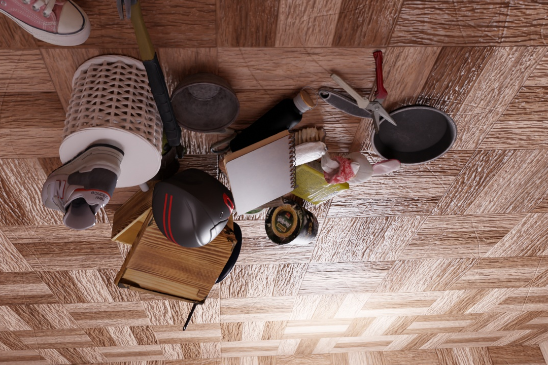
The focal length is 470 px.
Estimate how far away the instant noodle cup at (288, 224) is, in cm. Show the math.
Edge pixels: (264, 223), (318, 223)
Physical size across the line of sight ≈ 15.8 cm
Apparent size = 318 - 264 = 54 px
Depth = focal length * physical size / apparent size = 470 * 15.8 / 54 = 137.5 cm
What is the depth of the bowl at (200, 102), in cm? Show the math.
Edge pixels: (171, 102), (239, 102)
Physical size across the line of sight ≈ 13.9 cm
Apparent size = 239 - 171 = 68 px
Depth = focal length * physical size / apparent size = 470 * 13.9 / 68 = 96.1 cm
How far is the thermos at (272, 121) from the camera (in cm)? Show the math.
Edge pixels: (232, 152), (309, 94)
Physical size across the line of sight ≈ 21.4 cm
Apparent size = sqrt((309 - 232)^2 + (152 - 94)^2) = 96 px
Depth = focal length * physical size / apparent size = 470 * 21.4 / 96 = 104.8 cm
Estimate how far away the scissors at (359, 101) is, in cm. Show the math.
Edge pixels: (379, 50), (395, 125)
Physical size across the line of sight ≈ 16.2 cm
Apparent size = sqrt((395 - 379)^2 + (125 - 50)^2) = 77 px
Depth = focal length * physical size / apparent size = 470 * 16.2 / 77 = 98.9 cm
